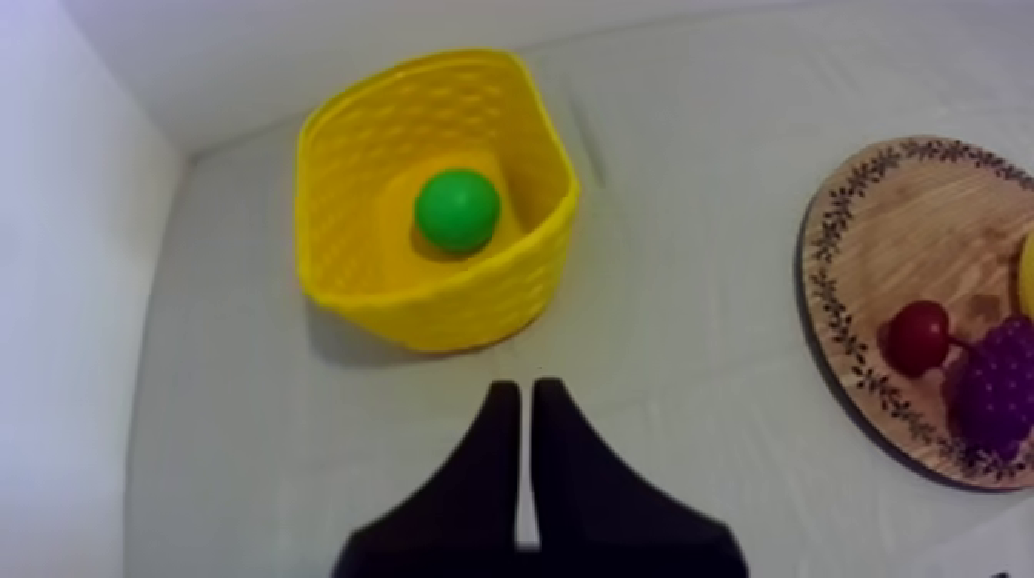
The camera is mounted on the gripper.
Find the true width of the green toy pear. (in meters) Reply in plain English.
0.065 m
